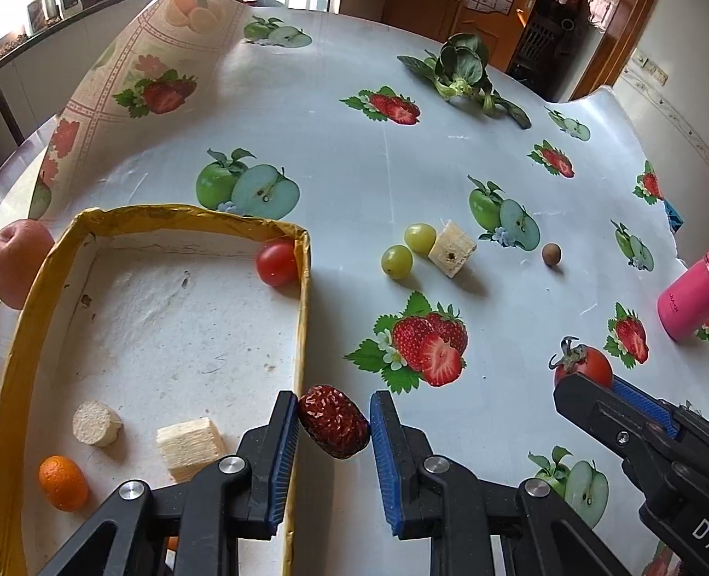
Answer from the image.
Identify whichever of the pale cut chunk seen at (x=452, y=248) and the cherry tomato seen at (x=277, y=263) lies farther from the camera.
the pale cut chunk

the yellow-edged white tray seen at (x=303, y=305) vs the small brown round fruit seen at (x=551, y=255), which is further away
the small brown round fruit

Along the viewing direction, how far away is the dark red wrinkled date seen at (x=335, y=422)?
11.1 cm

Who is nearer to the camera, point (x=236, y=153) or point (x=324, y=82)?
point (x=236, y=153)

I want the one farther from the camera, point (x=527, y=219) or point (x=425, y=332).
point (x=527, y=219)

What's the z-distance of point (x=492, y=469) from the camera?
19.4 cm

